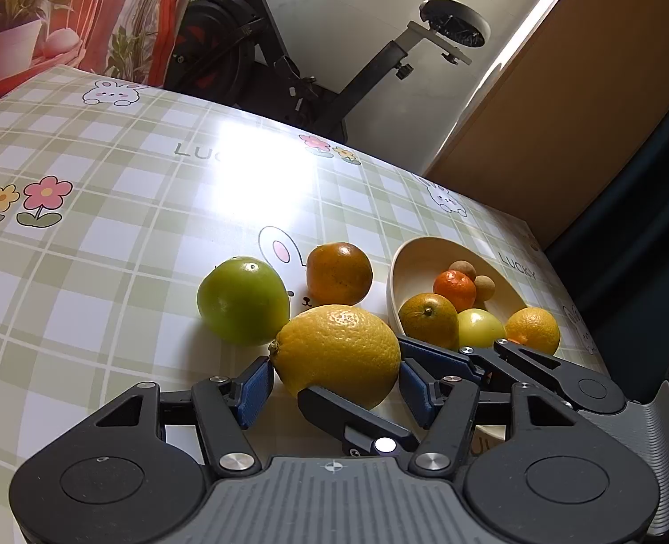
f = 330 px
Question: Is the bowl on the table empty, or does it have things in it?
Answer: It has things in it

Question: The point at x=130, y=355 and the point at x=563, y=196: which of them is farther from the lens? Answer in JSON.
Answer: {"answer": "point at x=563, y=196"}

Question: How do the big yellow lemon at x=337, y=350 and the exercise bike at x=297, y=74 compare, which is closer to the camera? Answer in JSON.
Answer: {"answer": "big yellow lemon"}

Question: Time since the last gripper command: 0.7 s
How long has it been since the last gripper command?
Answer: It has been 0.7 s since the last gripper command.

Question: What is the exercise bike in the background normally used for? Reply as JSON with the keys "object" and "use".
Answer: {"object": "exercise bike", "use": "indoor cycling workouts"}

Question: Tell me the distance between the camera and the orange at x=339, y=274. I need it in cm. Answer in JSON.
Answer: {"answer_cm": 19.8}

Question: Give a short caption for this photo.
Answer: Gripper and fruit on a checked tablecloth

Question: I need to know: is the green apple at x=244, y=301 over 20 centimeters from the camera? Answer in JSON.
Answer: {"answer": false}

